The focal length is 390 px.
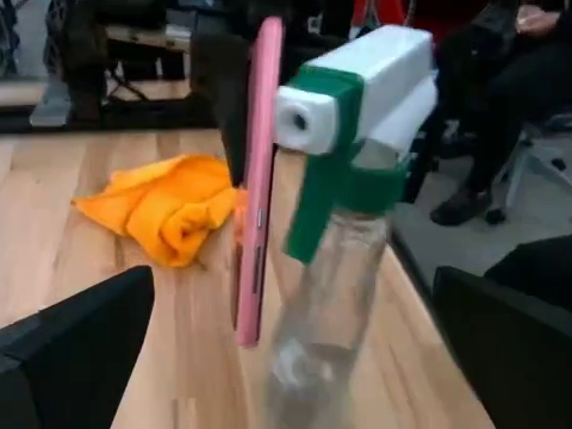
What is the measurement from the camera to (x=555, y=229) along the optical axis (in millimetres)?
1622

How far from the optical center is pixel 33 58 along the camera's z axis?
2559mm

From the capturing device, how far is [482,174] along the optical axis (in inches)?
58.82

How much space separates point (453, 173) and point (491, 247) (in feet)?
1.58

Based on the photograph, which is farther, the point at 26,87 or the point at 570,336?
the point at 26,87

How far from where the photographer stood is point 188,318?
1.163 ft

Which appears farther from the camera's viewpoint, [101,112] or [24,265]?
[101,112]

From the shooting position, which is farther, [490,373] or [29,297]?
[29,297]

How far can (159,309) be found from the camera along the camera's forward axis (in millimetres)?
358

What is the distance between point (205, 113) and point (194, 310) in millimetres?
361

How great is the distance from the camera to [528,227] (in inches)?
63.44

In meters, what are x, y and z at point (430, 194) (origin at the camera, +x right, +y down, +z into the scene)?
(0.630, -0.085, 1.725)

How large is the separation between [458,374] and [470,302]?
297mm

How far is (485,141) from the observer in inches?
55.28

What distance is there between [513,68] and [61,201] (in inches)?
52.70

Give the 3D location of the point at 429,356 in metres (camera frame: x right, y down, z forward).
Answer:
(0.129, 0.129, 0.354)

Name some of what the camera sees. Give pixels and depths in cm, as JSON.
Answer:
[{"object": "seated person", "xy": [524, 82], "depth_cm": 122.4}, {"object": "orange microfiber cloth", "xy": [166, 209], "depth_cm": 38.9}, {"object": "pink case", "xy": [260, 179], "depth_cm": 16.6}]

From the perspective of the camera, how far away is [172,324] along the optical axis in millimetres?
348
